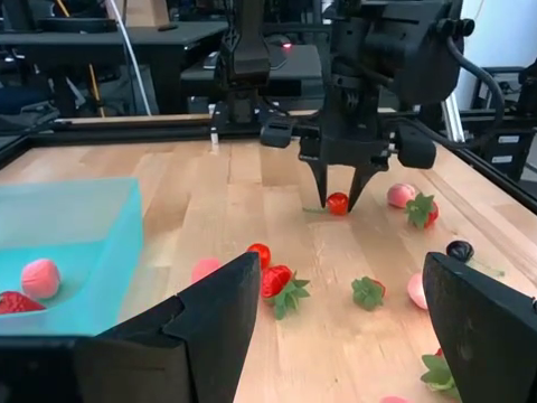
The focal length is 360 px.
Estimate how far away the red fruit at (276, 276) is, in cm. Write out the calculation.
Actual span ≈ 2.3 cm
Endpoints: (276, 265), (276, 294)
Span in the image = 294 - 265 = 29 px
Depth = focal length * actual span / span in the image = 360 * 2.3 / 29 = 28.6 cm
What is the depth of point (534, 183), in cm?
246.3
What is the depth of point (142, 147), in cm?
62.2
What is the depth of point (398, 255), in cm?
36.5
